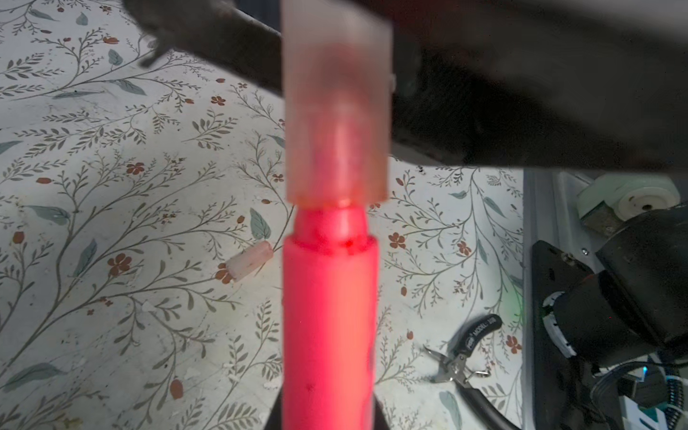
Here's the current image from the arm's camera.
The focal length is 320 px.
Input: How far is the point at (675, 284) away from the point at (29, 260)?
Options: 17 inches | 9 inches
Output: 17 inches
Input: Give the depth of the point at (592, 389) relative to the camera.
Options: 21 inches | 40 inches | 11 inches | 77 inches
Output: 11 inches
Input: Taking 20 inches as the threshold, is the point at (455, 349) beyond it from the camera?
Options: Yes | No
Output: No
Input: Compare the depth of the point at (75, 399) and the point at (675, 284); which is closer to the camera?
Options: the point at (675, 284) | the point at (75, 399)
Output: the point at (75, 399)
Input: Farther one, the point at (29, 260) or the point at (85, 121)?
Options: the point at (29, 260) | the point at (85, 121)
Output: the point at (85, 121)
